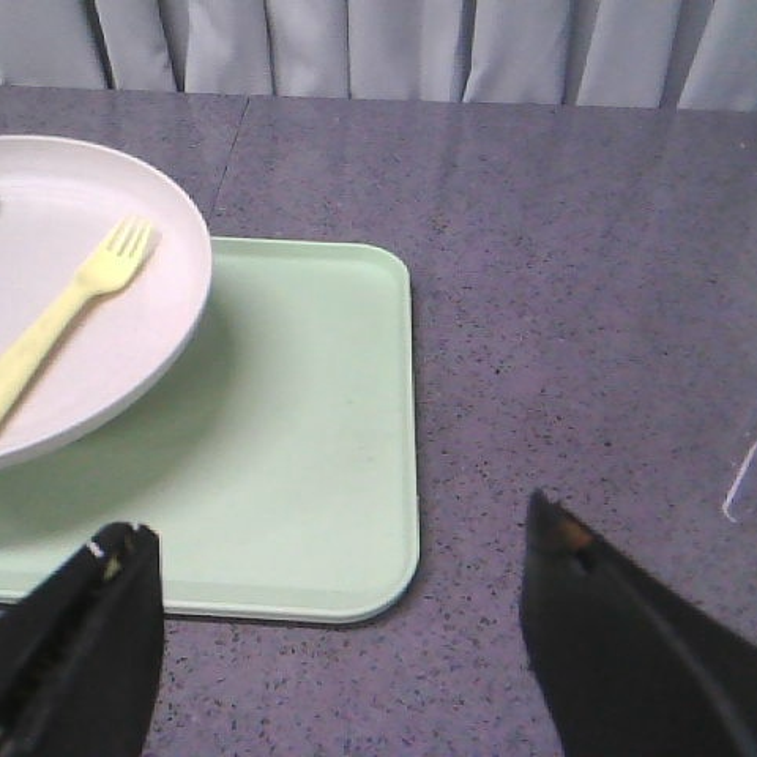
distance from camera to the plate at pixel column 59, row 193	458 millimetres
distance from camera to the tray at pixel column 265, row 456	380 millimetres
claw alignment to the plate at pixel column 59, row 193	left by 160 millimetres; up by 2 millimetres
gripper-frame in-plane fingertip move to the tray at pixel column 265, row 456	left by 32 millimetres; down by 107 millimetres
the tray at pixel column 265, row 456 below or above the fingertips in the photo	above
